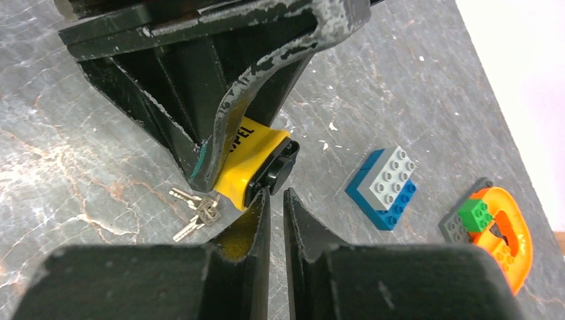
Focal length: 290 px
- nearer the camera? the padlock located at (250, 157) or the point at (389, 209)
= padlock located at (250, 157)
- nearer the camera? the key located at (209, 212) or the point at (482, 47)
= key located at (209, 212)
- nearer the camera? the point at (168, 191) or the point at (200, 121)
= point at (200, 121)
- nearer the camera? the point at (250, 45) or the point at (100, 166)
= point at (250, 45)
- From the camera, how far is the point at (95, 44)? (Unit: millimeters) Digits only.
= 87
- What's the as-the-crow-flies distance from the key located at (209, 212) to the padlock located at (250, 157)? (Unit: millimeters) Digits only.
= 116
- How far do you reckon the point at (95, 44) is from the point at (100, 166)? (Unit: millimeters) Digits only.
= 155
